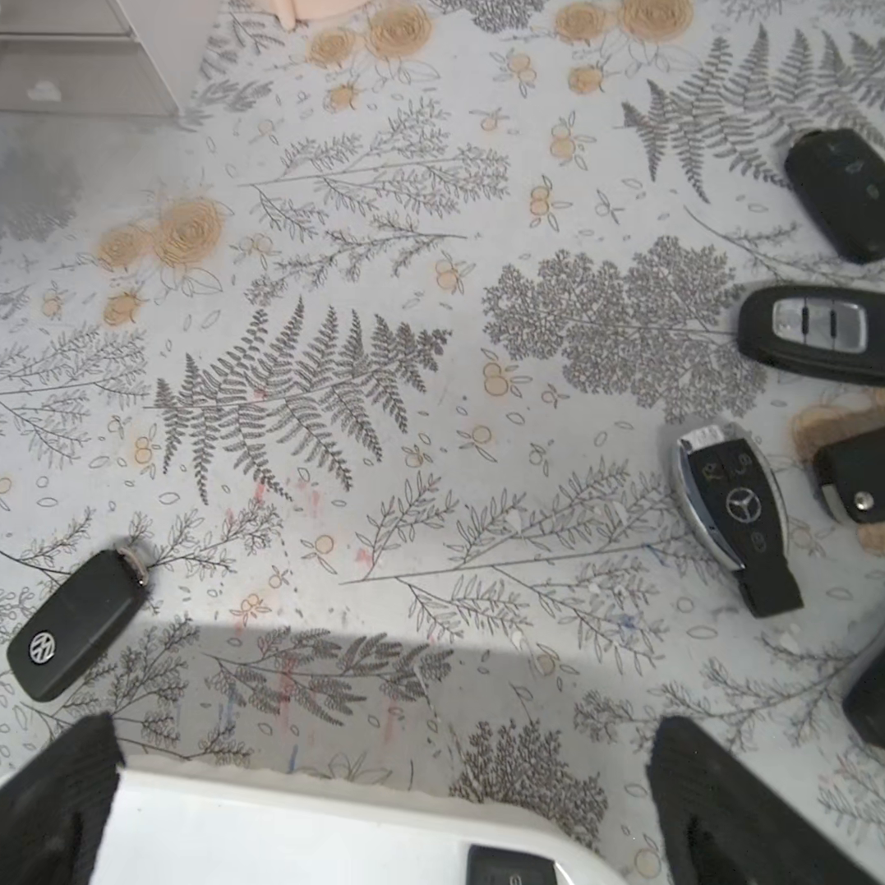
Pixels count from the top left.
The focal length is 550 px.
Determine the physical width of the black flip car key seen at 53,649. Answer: Best guess: 3.4 cm.
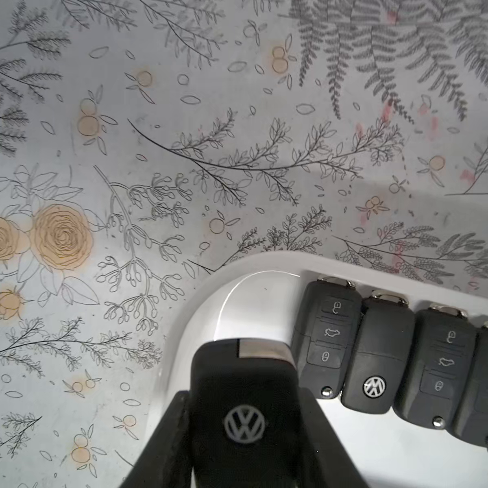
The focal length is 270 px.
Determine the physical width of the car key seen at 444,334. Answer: Best guess: 3.4 cm.
